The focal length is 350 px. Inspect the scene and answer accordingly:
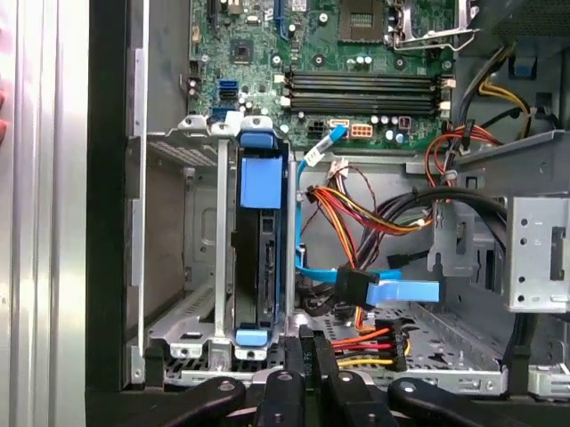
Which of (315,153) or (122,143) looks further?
(315,153)

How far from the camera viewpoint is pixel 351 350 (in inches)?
6.61

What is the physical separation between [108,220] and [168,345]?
75mm

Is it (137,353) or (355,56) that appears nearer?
(137,353)

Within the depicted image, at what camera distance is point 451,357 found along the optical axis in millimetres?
227

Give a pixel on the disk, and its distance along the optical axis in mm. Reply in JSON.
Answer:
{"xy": [259, 268], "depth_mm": 196}

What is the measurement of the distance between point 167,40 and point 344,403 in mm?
288

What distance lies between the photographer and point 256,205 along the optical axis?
7.49 inches

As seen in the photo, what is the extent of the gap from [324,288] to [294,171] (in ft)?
0.38

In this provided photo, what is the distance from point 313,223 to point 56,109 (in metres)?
0.28

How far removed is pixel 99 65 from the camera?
0.17 m

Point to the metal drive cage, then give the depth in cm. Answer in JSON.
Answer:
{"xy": [191, 223], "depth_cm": 34.8}

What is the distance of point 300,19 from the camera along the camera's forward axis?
1.079ft

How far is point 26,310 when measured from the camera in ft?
1.17

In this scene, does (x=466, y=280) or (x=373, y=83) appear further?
(x=373, y=83)

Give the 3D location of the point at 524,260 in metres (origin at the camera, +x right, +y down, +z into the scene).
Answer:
(0.127, 0.022, 0.185)

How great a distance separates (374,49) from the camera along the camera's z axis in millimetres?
330

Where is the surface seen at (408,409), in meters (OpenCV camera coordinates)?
(0.036, 0.056, 0.102)

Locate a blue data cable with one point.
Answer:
(393, 288)

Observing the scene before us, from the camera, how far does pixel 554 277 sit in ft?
0.61
